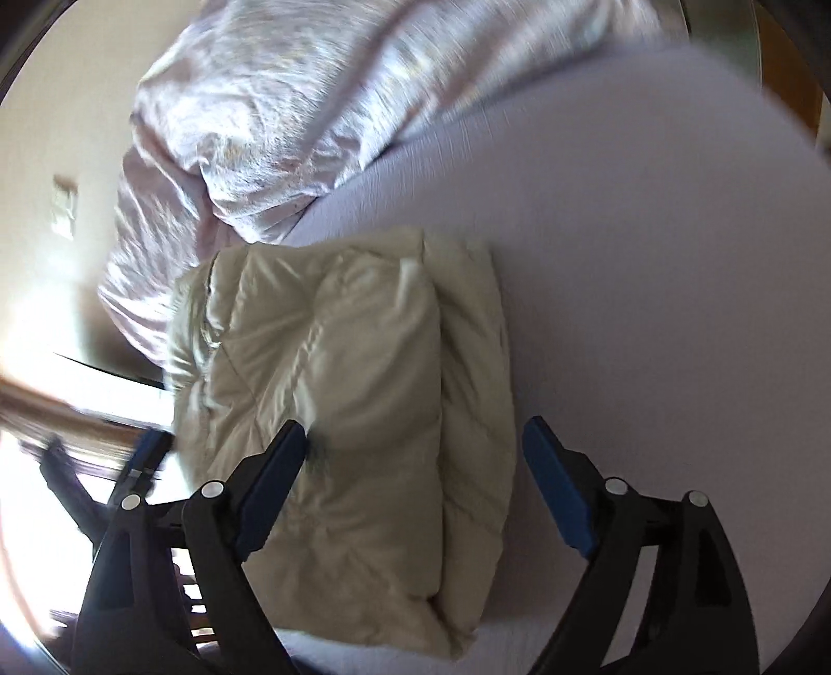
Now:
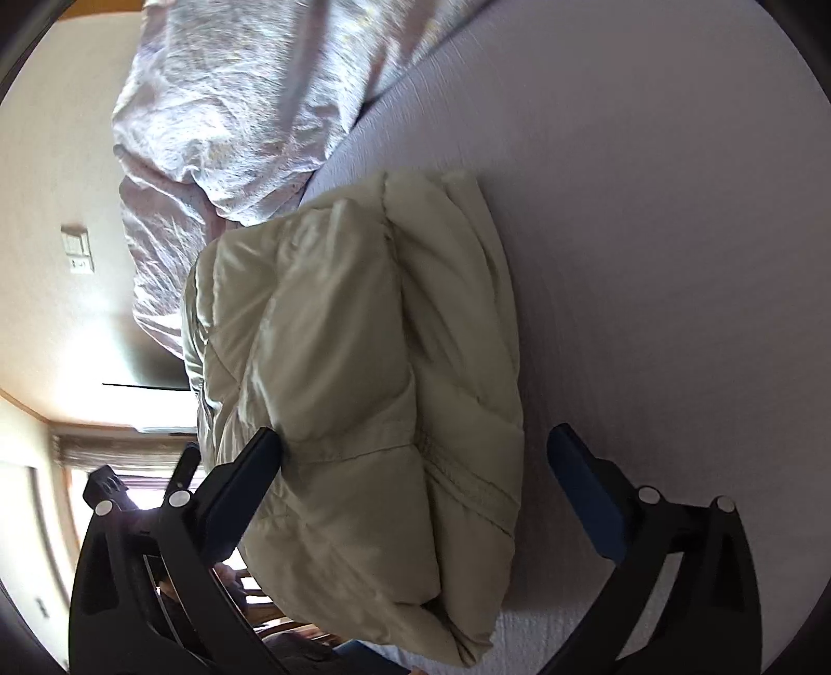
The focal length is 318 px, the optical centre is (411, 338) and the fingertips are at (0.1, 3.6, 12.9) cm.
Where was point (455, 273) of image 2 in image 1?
[479, 334]
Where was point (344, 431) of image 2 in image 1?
[384, 450]
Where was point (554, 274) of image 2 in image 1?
[544, 342]
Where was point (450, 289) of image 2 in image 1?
[475, 347]
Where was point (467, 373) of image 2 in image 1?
[481, 414]
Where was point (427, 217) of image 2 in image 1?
[463, 283]
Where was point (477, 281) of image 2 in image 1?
[497, 343]
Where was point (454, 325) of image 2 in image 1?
[476, 375]
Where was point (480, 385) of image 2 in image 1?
[491, 423]
